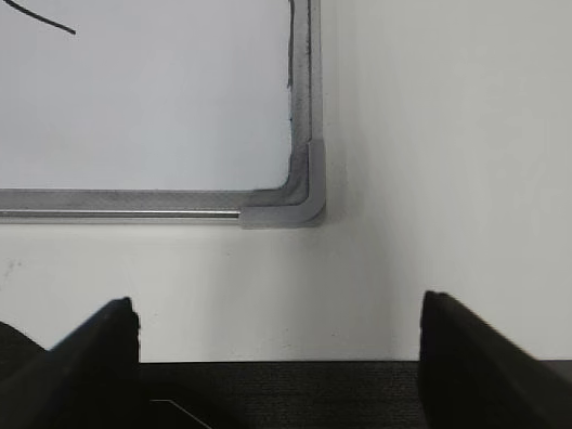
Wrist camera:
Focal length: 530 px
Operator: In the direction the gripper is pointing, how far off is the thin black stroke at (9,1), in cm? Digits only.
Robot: 25.2
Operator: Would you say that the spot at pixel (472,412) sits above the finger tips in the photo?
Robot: no
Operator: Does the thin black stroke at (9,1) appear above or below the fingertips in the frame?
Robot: above
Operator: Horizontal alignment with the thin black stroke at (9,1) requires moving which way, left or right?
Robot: left
